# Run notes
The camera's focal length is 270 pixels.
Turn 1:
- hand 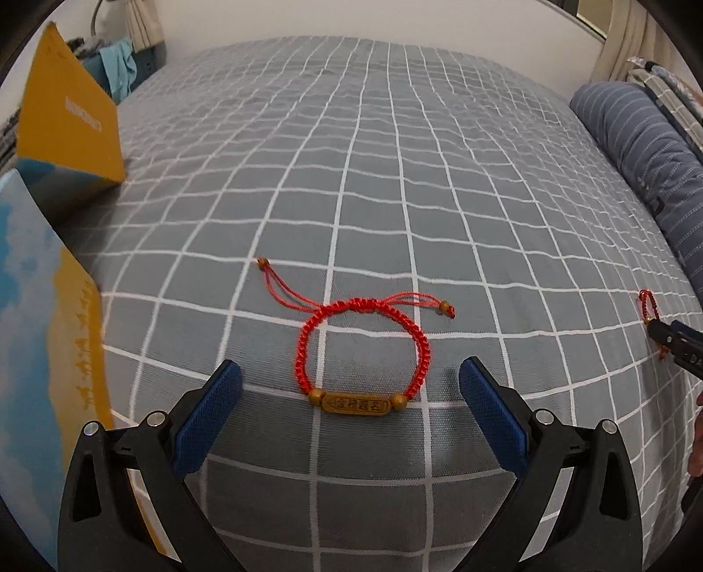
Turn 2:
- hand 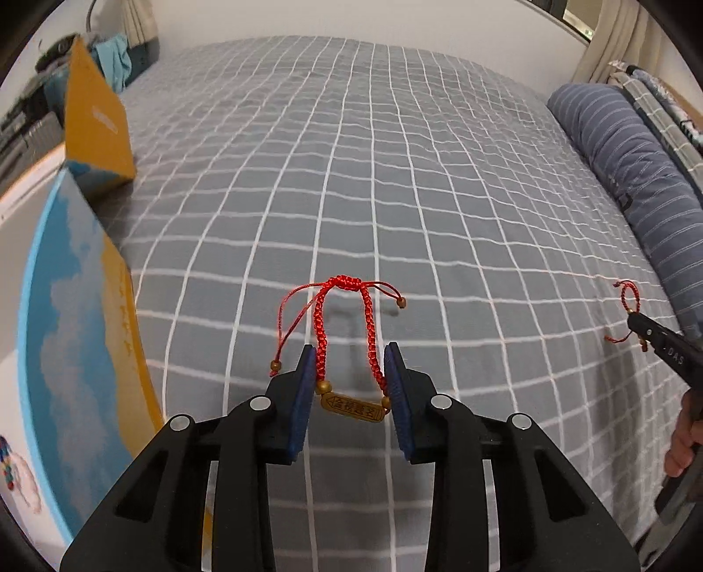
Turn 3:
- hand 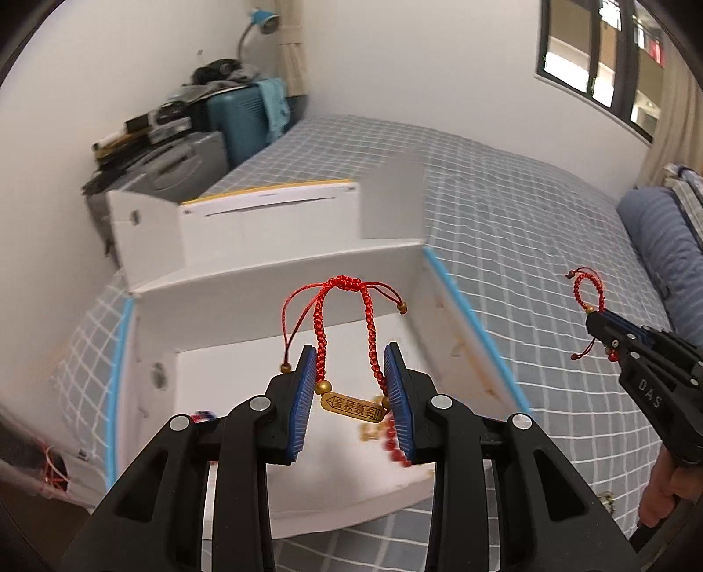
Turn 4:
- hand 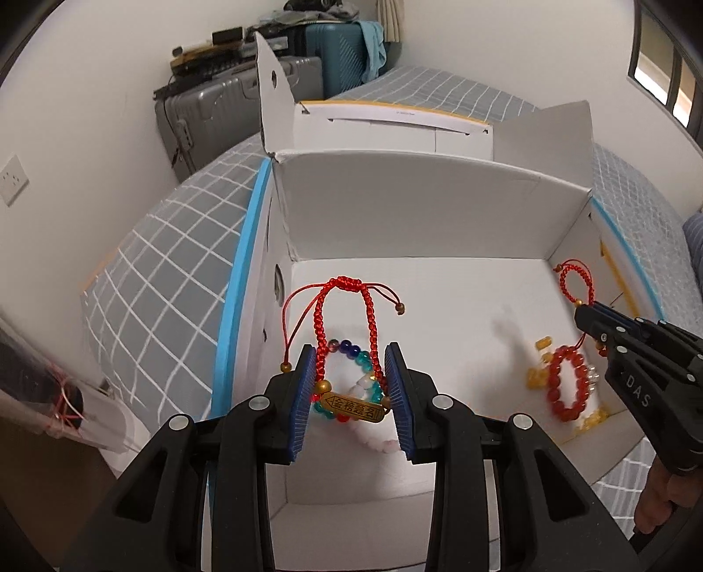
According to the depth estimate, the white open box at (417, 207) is 22 cm from the camera.
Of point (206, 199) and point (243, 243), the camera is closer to point (243, 243).
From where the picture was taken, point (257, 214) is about 14 cm away.
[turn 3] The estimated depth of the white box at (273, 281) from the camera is 27 cm.
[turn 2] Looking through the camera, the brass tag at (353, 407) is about 11 cm away.
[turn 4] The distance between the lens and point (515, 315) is 24 cm.
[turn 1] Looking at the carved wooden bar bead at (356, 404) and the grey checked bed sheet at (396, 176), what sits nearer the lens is the carved wooden bar bead.
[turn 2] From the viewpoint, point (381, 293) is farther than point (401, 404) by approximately 12 cm.
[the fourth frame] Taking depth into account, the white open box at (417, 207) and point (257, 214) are 14 cm apart.
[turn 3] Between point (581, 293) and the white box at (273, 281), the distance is 62 cm.
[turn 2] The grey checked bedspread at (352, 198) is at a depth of 26 cm.
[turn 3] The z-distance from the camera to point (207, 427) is 7 cm.
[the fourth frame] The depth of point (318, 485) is 16 cm.
